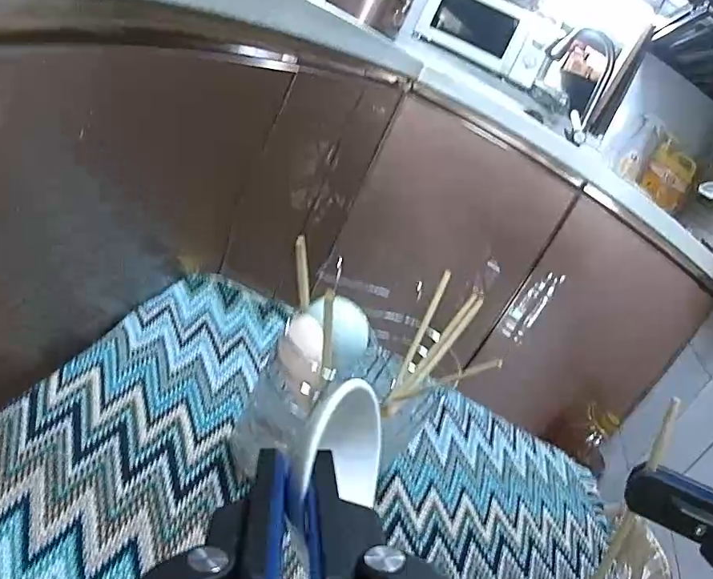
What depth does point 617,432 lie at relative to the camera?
3.734 ft

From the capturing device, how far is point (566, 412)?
1.179m

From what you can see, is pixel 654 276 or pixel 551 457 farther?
pixel 654 276

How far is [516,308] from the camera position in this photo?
3.778ft

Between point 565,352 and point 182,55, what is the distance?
42.94 inches

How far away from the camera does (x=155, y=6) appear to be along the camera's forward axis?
26.5 centimetres

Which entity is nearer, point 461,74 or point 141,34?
point 141,34

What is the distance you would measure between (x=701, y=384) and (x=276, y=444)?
40.74 inches

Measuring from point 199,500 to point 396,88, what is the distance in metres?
0.888

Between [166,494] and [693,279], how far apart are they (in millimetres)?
1173

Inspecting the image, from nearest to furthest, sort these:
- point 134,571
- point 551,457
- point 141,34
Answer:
point 134,571
point 141,34
point 551,457

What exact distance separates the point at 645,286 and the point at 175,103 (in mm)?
1075

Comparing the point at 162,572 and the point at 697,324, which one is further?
the point at 697,324

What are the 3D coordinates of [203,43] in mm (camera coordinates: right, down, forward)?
(-114, -196, 339)

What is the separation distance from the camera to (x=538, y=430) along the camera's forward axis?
1229 mm

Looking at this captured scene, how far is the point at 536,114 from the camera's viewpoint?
142.8 cm

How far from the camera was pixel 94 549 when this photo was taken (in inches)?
9.76

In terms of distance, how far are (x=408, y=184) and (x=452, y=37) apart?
694 mm

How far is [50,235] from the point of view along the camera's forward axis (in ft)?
0.964

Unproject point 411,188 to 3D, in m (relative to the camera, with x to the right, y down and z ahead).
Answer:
(0.131, -0.236, 1.136)

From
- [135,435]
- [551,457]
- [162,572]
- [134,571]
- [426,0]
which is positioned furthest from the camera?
[426,0]

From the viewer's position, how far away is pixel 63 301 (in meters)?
0.346

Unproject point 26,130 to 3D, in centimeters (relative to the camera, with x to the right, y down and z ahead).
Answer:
(-18.5, -9.7, 22.6)
